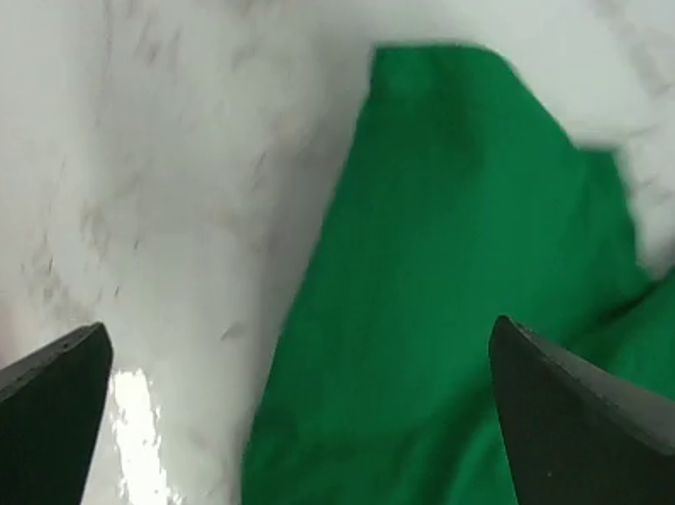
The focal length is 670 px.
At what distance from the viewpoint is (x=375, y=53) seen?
264 millimetres

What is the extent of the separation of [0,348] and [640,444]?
0.247 metres

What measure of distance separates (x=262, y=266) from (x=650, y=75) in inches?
8.00

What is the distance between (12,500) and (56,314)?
180mm

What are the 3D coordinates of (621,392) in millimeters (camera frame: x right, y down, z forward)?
(43, 21, 102)

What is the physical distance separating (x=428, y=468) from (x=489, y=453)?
2.6 cm

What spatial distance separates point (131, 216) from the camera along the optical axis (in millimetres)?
269

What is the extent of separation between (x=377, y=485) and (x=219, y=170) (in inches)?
5.72

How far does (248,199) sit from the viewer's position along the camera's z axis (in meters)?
0.279

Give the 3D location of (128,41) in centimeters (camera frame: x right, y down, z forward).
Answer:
(-8.6, -8.7, 26.8)

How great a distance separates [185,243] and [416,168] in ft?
0.325

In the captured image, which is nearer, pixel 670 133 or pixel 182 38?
pixel 182 38

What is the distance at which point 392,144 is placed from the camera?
0.861 ft

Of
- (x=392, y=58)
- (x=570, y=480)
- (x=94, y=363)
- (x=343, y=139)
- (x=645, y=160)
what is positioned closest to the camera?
(x=570, y=480)

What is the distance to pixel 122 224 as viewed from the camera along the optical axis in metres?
0.269

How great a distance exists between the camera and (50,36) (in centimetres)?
26.1

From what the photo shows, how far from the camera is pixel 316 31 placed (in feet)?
0.931

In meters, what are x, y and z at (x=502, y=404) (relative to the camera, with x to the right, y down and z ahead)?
(0.035, 0.032, 0.142)

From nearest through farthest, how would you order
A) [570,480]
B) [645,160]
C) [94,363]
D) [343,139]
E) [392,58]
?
[570,480], [94,363], [392,58], [343,139], [645,160]

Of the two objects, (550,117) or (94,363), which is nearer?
(94,363)

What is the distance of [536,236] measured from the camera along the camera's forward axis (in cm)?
28.3

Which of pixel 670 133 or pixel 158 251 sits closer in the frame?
pixel 158 251

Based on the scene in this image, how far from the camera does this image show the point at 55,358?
0.378 feet
